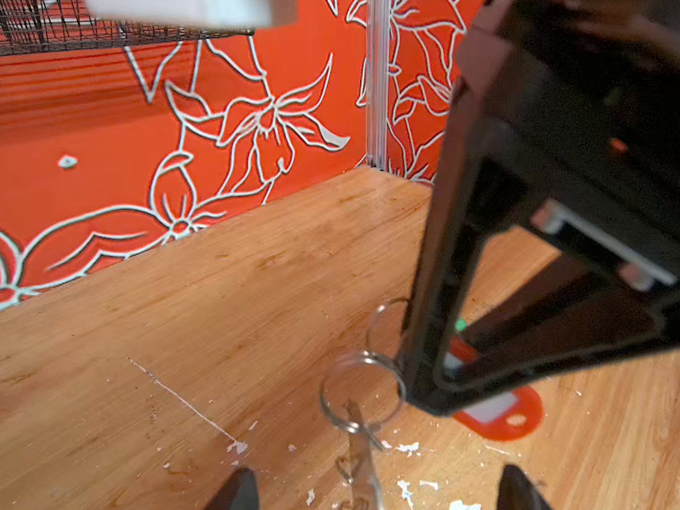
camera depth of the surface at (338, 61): 823 mm.
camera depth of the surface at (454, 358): 112 mm.
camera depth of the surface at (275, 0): 75 mm.
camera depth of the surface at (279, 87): 745 mm.
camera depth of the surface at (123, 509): 328 mm.
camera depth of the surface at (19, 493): 345 mm.
